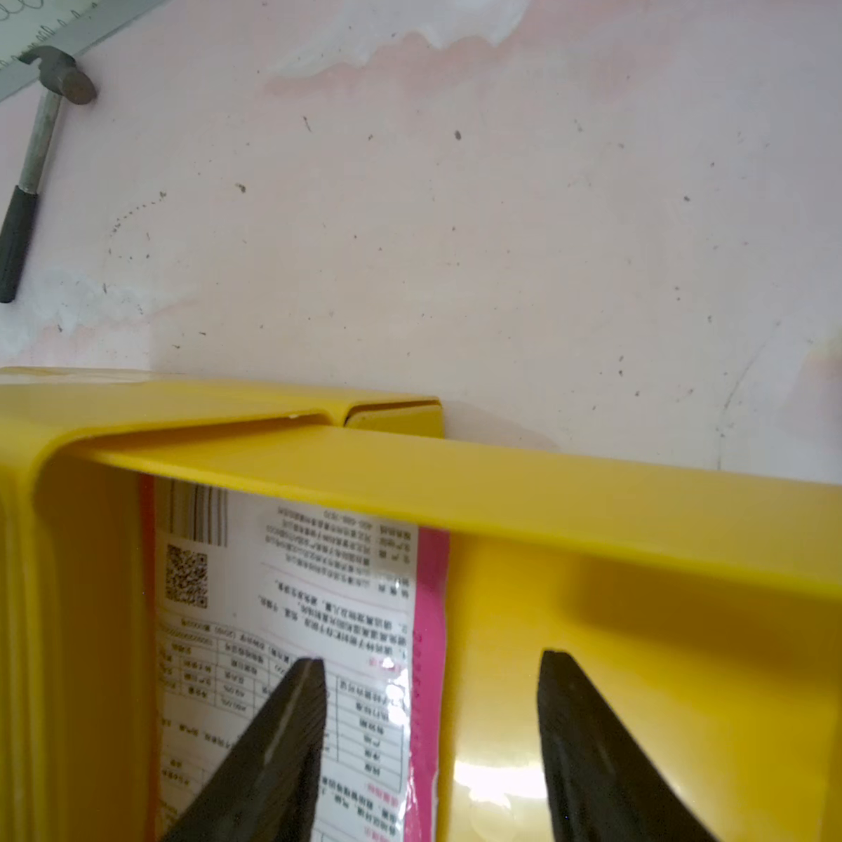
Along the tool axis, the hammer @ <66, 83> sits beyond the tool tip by 27.3 centimeters.
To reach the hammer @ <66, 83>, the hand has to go left.
